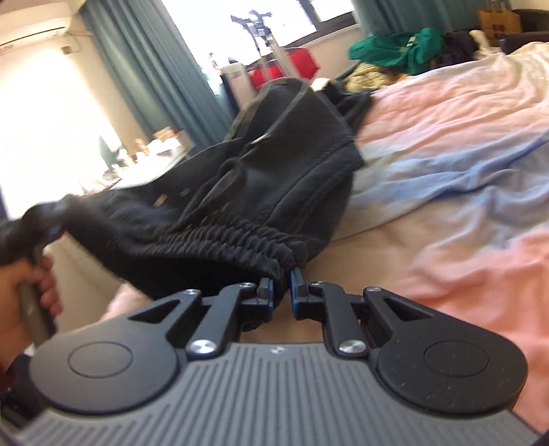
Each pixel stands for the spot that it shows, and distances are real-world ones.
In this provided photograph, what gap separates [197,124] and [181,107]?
19.2 cm

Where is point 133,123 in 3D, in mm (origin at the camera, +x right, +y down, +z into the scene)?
(-1228, -759, 1821)

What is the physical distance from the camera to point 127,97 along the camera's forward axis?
1741mm

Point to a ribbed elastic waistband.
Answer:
(220, 244)

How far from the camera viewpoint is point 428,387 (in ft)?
0.123

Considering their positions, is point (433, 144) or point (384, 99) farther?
point (384, 99)

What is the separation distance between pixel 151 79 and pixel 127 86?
0.262 m

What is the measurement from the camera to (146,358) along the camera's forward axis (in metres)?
0.047

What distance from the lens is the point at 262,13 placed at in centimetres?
84.0

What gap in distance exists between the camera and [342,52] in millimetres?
1457

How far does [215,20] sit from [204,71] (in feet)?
1.660

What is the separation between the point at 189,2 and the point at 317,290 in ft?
7.712

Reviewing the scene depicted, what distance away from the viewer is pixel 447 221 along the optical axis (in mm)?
215

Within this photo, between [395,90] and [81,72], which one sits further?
[81,72]

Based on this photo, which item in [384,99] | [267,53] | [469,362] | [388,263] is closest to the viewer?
[469,362]

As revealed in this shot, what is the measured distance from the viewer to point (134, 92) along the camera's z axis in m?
1.719

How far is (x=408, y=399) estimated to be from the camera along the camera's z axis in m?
0.036

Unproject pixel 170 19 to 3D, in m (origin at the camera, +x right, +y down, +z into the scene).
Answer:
(-0.796, -1.423, 1.343)
